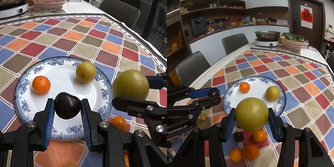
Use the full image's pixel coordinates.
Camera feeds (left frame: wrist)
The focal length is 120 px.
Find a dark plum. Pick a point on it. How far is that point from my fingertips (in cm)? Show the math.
Where the fingertips would meet: at (67, 103), depth ≈ 13.1 cm
Dark plum: at (67, 108), depth ≈ 10.9 cm
Ahead = object depth − fingertip depth = 10.9 − 13.1 = -2.2 cm
Right of the fingertips ≈ 0.0 cm
Down from the fingertips ≈ 0.0 cm
Straight-line distance = √(ahead² + right² + down²) = √((-2.2)² + 0.0² + 0.0²) = 2.2 cm
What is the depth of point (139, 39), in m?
0.496
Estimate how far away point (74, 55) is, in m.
0.364
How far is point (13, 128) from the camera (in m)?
0.196
